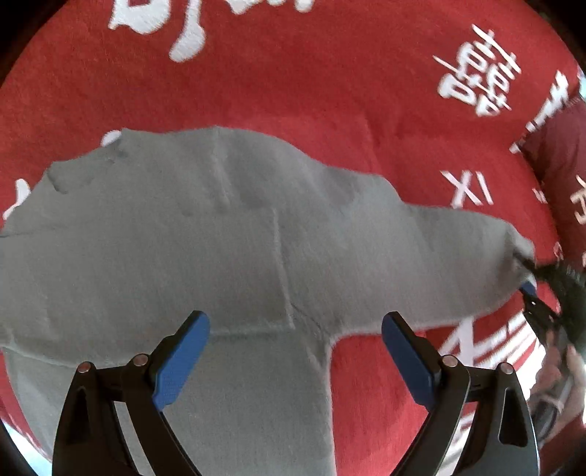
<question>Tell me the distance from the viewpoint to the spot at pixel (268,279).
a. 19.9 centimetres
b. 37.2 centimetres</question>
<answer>a</answer>
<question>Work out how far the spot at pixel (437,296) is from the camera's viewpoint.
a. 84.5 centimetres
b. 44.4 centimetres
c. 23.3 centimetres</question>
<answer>c</answer>
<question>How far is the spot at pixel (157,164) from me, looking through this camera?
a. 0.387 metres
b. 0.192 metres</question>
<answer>b</answer>
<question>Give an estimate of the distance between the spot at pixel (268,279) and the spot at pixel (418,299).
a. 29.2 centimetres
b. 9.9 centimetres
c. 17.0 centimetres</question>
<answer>c</answer>
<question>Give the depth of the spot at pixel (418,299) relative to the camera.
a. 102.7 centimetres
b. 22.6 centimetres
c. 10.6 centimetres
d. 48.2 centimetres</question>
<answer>b</answer>
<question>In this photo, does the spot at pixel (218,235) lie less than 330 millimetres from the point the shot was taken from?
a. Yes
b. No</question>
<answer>a</answer>
